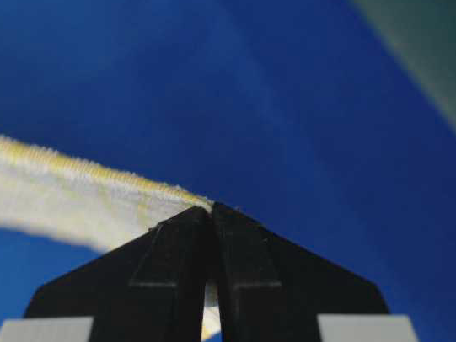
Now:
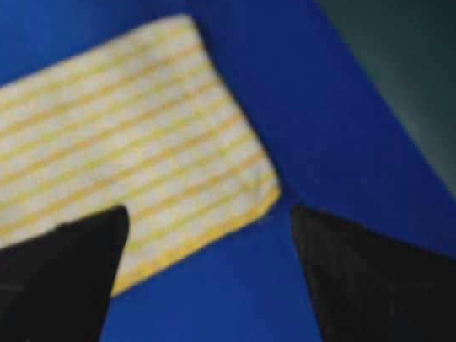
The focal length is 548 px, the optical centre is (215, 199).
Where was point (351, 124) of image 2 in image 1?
[329, 50]
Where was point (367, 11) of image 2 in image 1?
out of view
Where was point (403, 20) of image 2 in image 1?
out of view
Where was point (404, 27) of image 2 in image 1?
out of view
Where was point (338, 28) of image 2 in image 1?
out of view
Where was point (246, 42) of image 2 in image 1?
out of view
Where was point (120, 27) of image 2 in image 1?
out of view
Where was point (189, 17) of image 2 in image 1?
out of view
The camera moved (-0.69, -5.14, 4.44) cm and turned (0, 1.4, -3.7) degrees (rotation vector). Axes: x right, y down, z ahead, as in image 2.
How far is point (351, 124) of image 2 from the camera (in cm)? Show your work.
Same point in image 1: (329, 50)
Lens distortion: small
With the camera's turn undone = (329, 50) rotated by (0, -1.4, 3.7) degrees = (324, 58)
Parallax in y = 58 - 124 = -66 px
Pixels from centre = 58 - 199 = -141 px
Depth = (focal length · move down - pixels from centre · move ahead) / parallax = (548 · (-5.14) - (-141) · 4.44) / (-66) = (-2816.72 - (-626.04)) / (-66) = -2190.68 / (-66) = 33.2 cm
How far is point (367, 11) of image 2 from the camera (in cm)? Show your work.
Same point in image 1: out of view, so can't triangulate
Depth ≈ 36.4 cm
